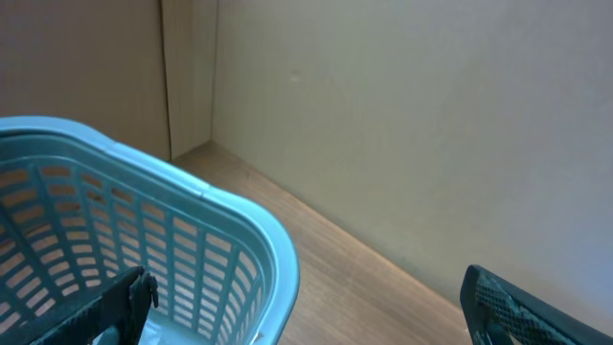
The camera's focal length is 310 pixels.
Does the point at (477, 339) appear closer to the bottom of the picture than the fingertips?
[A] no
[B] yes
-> B
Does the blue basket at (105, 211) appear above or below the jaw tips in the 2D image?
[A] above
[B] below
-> A
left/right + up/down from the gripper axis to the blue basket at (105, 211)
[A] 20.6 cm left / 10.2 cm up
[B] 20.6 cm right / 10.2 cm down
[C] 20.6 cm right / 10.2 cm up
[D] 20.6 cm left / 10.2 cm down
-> D
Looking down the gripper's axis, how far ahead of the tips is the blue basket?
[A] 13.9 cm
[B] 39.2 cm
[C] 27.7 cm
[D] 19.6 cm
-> D
